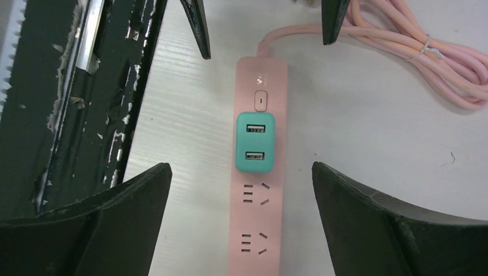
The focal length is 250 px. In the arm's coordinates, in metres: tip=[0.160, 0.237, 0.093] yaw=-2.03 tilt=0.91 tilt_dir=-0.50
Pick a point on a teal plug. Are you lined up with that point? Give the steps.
Teal plug: pixel (255, 126)
Going straight down, the gripper lands at: (239, 165)
Gap right in the picture: about 0.010 m
Gap up in the picture: about 0.025 m
Picture right, in the arm's axes = (cos(yaw), sin(yaw)) = (cos(-2.03), sin(-2.03)) = (-0.443, -0.896)
Picture up, in the arm's axes = (-sin(yaw), cos(yaw)) = (0.896, -0.443)
Move = gap right * picture right + gap up * picture up = 0.010 * (-0.443, -0.896) + 0.025 * (0.896, -0.443) = (0.018, -0.020) m
New position = tip + move = (0.160, 0.237) + (0.018, -0.020) = (0.178, 0.217) m
Length of the move = sqrt(0.018^2 + (-0.020)^2) = 0.027 m
Lined up (within 0.02 m)? 0.027 >= 0.02, so no
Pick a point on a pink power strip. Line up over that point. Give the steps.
Pink power strip: pixel (261, 72)
Going straight down, the gripper lands at: (239, 165)
Gap right in the picture: about 0.020 m
Gap up in the picture: about 0.075 m
Picture right, in the arm's axes = (cos(yaw), sin(yaw)) = (cos(-2.03), sin(-2.03)) = (-0.443, -0.896)
Picture up, in the arm's axes = (-sin(yaw), cos(yaw)) = (0.896, -0.443)
Move = gap right * picture right + gap up * picture up = 0.020 * (-0.443, -0.896) + 0.075 * (0.896, -0.443) = (0.058, -0.051) m
New position = tip + move = (0.160, 0.237) + (0.058, -0.051) = (0.218, 0.186) m
Length of the move = sqrt(0.058^2 + (-0.051)^2) = 0.077 m
Lined up to begin with (within 0.02 m)? 0.077 >= 0.02, so no
